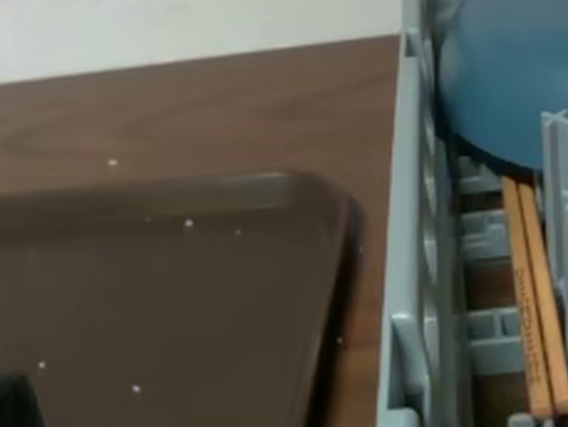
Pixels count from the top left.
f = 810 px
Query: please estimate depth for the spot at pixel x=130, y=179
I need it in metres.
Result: 0.507
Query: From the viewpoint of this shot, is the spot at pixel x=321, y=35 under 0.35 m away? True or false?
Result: False.
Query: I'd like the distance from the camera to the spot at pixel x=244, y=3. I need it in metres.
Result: 0.613
